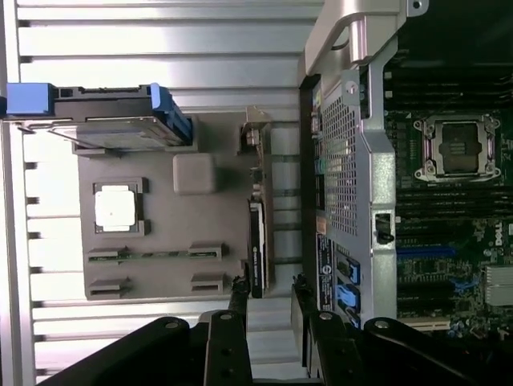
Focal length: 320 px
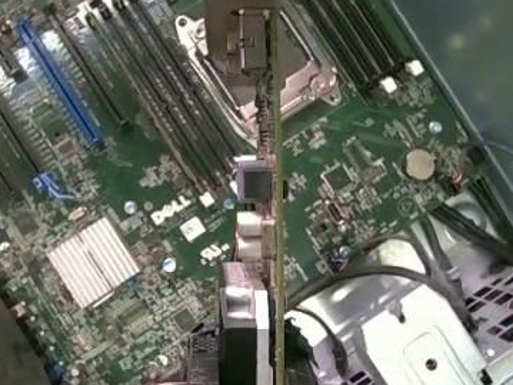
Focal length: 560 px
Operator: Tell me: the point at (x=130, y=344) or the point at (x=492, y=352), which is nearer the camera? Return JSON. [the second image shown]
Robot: {"result": "point at (x=492, y=352)"}
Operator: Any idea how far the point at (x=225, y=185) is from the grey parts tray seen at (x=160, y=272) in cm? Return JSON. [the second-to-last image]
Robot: {"result_cm": 12.4}
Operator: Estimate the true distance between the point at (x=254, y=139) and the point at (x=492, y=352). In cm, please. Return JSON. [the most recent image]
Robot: {"result_cm": 18.2}
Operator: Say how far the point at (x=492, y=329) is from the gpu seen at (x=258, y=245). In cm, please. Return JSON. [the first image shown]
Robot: {"result_cm": 30.5}
